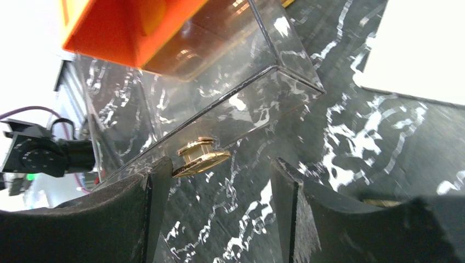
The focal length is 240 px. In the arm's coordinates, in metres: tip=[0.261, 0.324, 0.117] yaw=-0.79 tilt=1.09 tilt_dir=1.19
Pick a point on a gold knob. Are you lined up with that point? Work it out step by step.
Gold knob: pixel (199, 154)
Spot straight below the gripper: (220, 162)
Offset right in the image ≈ -0.006 m
Offset up in the image ≈ 0.005 m
Image right, in the arm's axes = (cos(yaw), sin(yaw)) = (cos(-0.79), sin(-0.79)) = (0.704, -0.710)
Image up, in the arm's axes = (-sin(yaw), cos(yaw)) = (0.710, 0.704)
Move = offset right × image right + offset up × image up = -0.006 × (0.704, -0.710) + 0.005 × (0.710, 0.704) = (-0.001, 0.008) m
Goal = tip + move = (0.261, 0.324) + (-0.001, 0.008) = (0.260, 0.332) m
Length of the move = √((-0.001)² + 0.008²) = 0.008 m
Lined up (within 0.02 m)? 0.008 < 0.02, so yes
